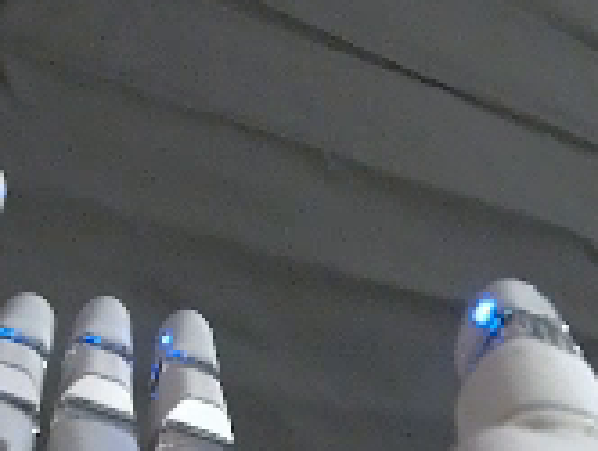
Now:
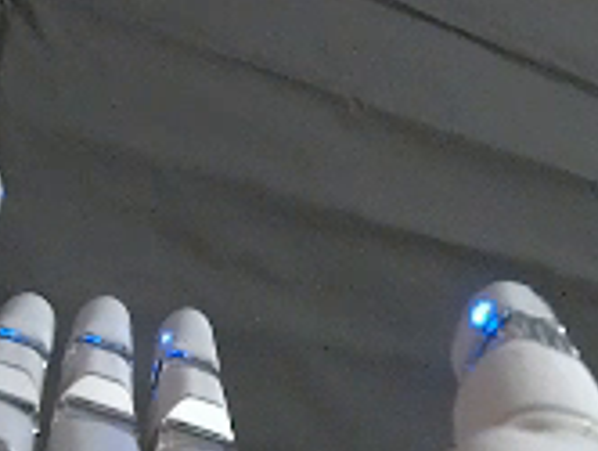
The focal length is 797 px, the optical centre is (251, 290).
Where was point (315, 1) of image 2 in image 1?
[291, 55]
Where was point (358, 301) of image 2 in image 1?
[337, 355]
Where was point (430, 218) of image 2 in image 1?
[409, 270]
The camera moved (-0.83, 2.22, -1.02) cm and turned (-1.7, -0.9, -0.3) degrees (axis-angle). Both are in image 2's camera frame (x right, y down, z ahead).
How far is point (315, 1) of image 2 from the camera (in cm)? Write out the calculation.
Match in image 1: (291, 55)
Lens distortion: small, but non-square pixels can throw off triangulation
Depth ≈ 63.8 cm
